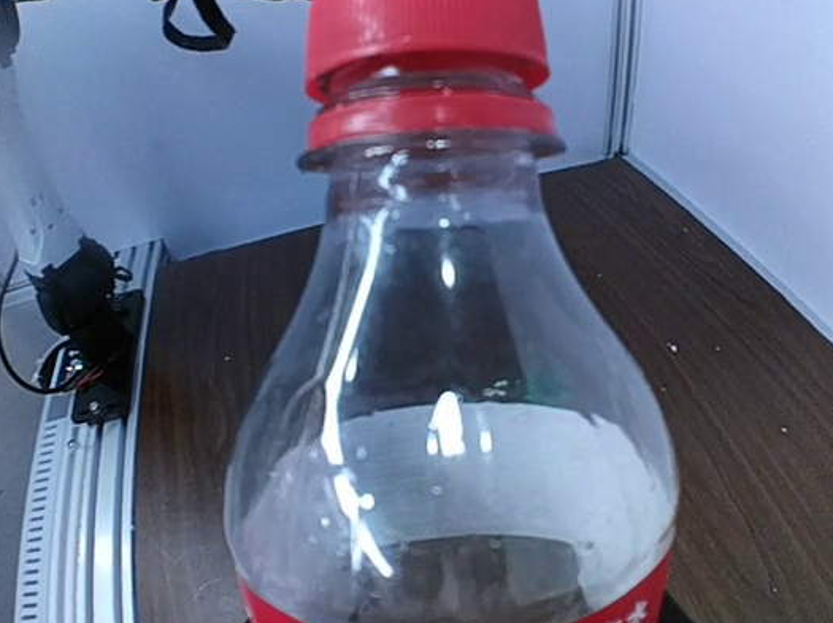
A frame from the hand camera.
### If the image is covered over from the top downward, is the red cap at (410, 11) hidden before the bottle at (452, 473)?
yes

### Scanning the photo from top to bottom, do you reach the red cap at (410, 11) before the bottle at (452, 473)?
yes

